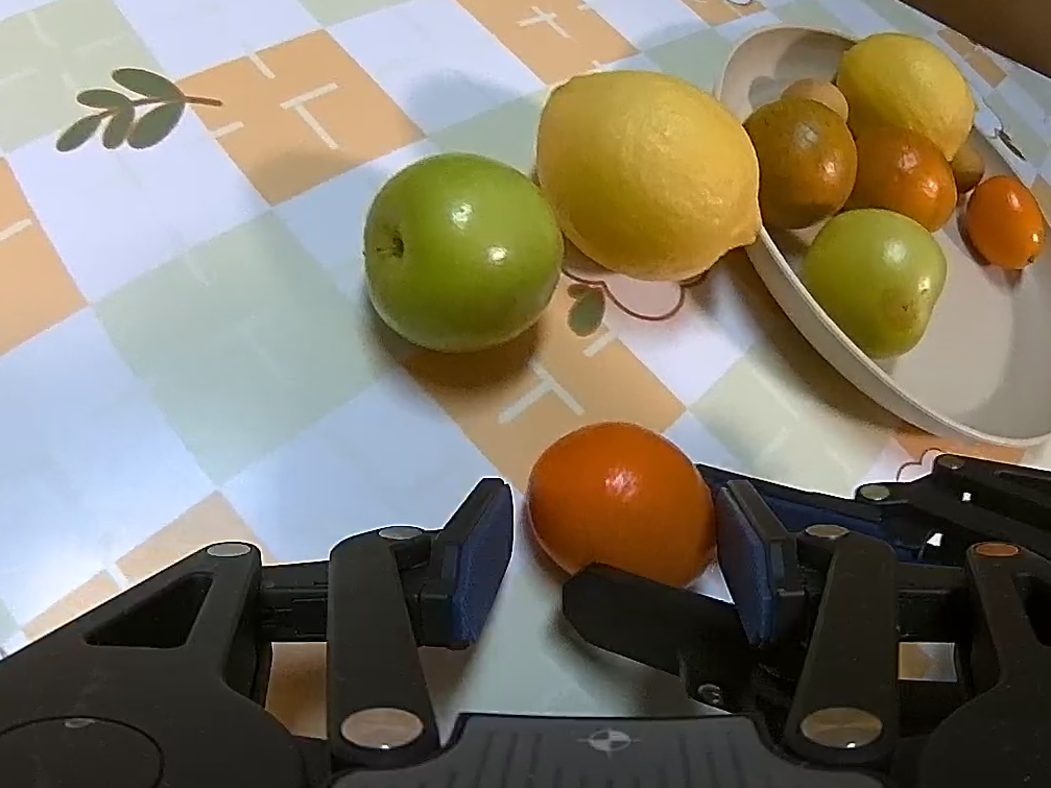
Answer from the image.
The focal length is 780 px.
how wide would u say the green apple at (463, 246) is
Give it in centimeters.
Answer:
4.4 cm
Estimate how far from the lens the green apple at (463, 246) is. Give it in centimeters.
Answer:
16.0 cm
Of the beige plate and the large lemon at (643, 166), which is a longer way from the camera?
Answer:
the beige plate
